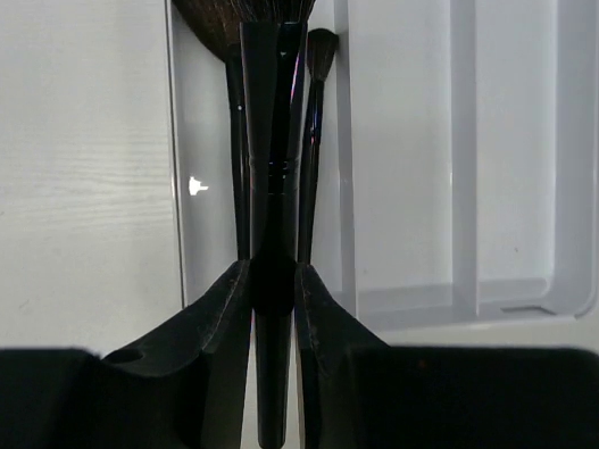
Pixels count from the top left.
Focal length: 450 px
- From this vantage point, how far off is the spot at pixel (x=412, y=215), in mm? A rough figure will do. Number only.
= 322
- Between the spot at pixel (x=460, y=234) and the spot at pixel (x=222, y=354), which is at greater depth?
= spot at pixel (x=460, y=234)
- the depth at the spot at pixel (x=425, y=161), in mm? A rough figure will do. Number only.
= 321
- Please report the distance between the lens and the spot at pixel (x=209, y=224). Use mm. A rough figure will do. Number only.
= 297
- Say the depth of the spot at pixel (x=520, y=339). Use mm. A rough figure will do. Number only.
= 347
